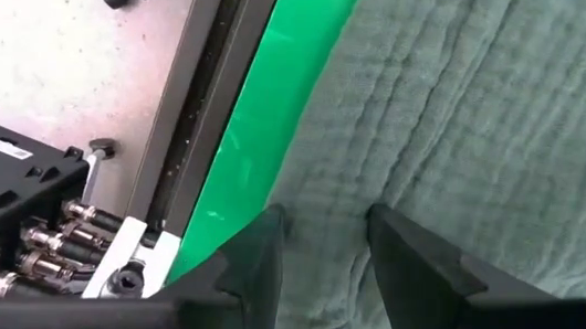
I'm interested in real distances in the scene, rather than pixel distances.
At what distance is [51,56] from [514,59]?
1.176 metres

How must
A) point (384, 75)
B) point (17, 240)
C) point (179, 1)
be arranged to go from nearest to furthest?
point (384, 75), point (17, 240), point (179, 1)

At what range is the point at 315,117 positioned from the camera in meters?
0.099

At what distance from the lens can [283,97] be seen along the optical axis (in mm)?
101

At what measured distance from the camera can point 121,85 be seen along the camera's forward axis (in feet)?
3.297

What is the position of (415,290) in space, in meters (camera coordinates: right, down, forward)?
(0.027, 0.028, 0.079)

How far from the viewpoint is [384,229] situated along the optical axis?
0.306ft

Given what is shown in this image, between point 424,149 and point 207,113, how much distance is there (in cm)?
6.3

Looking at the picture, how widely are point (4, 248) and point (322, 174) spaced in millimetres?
244

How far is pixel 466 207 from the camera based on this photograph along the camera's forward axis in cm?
10.6

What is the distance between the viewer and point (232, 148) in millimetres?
107

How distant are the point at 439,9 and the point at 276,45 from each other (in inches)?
1.68

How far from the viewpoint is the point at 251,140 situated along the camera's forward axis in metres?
0.106

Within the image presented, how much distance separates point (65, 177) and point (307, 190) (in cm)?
26.1

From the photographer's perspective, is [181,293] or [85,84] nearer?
[181,293]

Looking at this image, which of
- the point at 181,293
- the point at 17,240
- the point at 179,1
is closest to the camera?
the point at 181,293

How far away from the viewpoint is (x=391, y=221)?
91 mm

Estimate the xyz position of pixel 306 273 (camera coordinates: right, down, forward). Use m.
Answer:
(0.004, 0.035, 0.115)

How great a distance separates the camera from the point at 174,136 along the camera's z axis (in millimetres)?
109

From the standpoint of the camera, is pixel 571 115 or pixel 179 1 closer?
pixel 571 115

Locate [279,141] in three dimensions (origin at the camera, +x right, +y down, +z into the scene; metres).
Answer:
(-0.004, -0.007, 0.105)

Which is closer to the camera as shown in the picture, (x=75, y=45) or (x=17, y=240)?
(x=17, y=240)

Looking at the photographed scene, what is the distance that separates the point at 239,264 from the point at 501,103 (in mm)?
82
